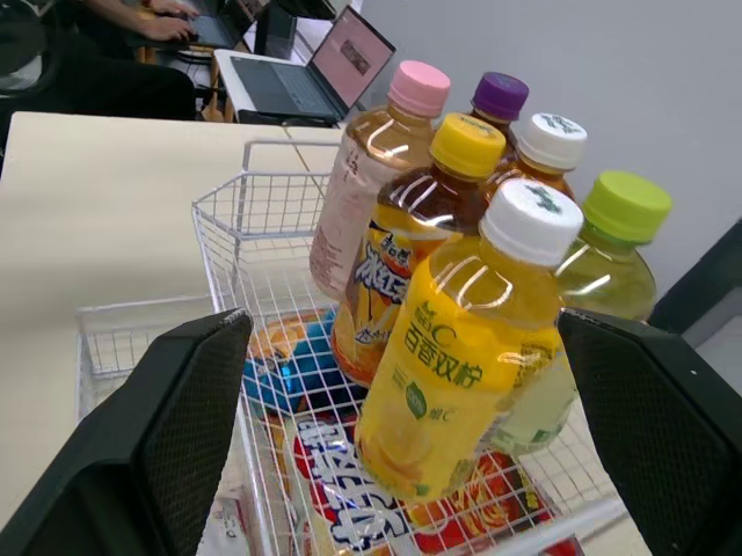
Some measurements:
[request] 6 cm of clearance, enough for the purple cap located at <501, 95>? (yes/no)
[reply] yes
